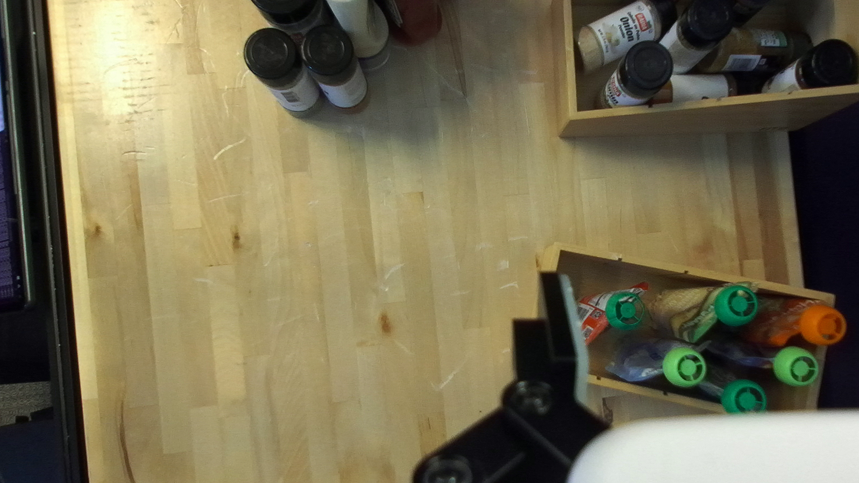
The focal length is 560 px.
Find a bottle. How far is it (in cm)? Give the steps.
Position in the image: (270, 55)
Opposite edges: (265, 85), (301, 60)
Span in the image = √((301 − 265)² + (85 − 60)²) = 44 px
Actual span ≈ 3.7 cm
Depth = focal length × actual span / span in the image = 560 × 3.7 / 44 = 47.1 cm
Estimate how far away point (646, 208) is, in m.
0.615
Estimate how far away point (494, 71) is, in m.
0.604
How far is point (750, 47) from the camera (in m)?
0.559
